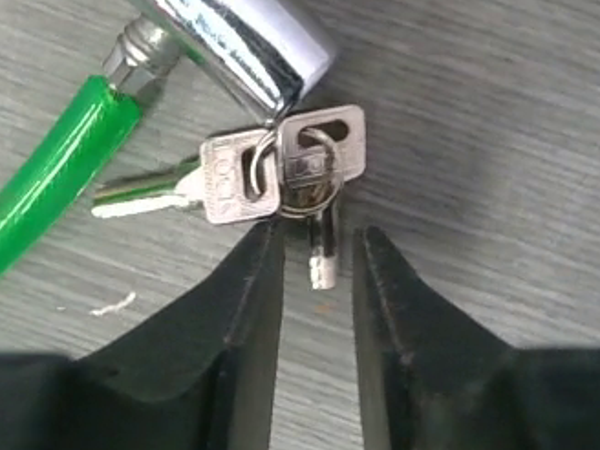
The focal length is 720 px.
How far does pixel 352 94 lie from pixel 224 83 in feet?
0.09

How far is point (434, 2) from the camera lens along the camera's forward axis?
132 millimetres

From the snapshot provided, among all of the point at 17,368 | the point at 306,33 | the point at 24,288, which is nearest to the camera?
the point at 17,368

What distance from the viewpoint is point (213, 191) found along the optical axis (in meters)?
0.14

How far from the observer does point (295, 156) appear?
14.1cm

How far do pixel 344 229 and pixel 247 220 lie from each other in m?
0.02

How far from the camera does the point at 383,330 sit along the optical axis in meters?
0.09

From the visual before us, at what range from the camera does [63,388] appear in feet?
0.12

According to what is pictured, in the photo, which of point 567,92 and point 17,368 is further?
point 567,92

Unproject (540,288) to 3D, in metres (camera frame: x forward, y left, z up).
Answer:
(0.153, -0.051, -0.013)

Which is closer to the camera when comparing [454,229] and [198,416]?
[198,416]

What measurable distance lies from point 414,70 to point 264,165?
3.5 centimetres

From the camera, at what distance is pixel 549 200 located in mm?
145

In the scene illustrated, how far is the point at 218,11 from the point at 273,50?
1.1 cm

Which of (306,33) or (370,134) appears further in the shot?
(370,134)

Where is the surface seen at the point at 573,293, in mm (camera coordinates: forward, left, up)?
(153, -58, -14)

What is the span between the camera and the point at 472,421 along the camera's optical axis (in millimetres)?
41

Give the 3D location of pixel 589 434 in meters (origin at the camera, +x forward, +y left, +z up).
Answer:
(0.033, -0.013, -0.009)

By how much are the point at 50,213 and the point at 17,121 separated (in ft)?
0.08

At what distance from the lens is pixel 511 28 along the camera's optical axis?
0.434 feet

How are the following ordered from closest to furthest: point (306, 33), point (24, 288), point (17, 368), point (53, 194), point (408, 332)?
point (17, 368) < point (408, 332) < point (306, 33) < point (53, 194) < point (24, 288)

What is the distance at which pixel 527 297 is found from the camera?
15.5 centimetres

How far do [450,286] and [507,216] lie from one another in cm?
2.0
